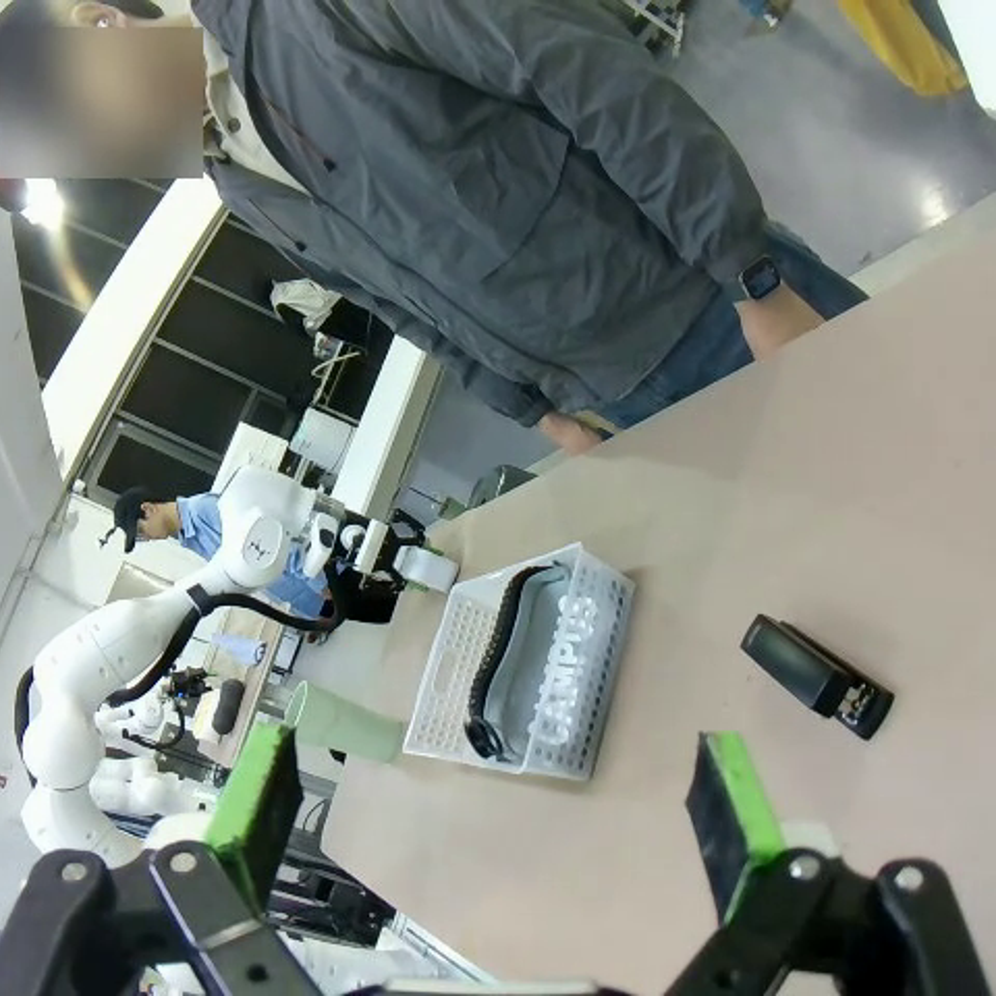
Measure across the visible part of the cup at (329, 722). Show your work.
Real size ≈ 16.7 cm
Opposite edges: (288, 704), (396, 752)
Size in the image = √((396 − 288)² + (752 − 704)²) = 118 px
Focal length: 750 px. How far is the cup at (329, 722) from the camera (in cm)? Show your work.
Distance = focal length × real size ÷ size in the image = 750 × 16.7 ÷ 118 = 106.1 cm
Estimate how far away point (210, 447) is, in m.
5.285
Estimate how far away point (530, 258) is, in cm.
71.4
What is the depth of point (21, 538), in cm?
441.4
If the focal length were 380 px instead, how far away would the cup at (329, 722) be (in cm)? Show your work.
Distance = focal length × real size ÷ size in the image = 380 × 16.7 ÷ 118 = 53.8 cm
